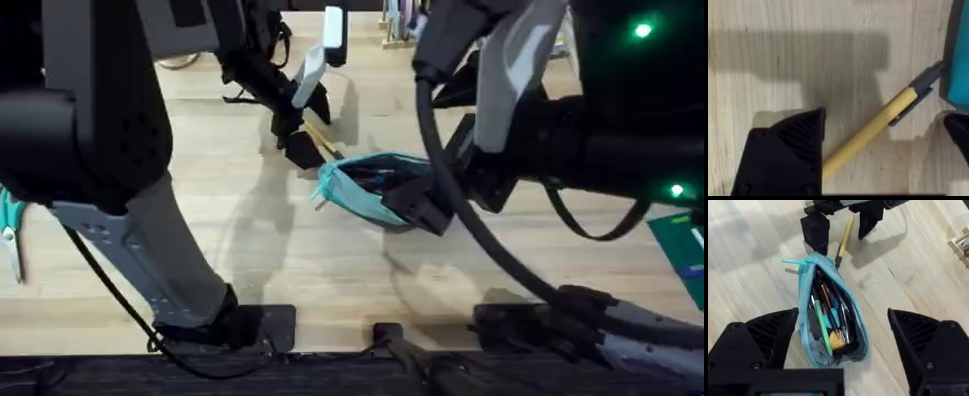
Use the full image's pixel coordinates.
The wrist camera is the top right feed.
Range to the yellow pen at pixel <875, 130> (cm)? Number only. 20.4
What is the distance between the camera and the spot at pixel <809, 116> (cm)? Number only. 17.6
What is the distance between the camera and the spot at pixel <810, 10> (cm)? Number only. 19.7
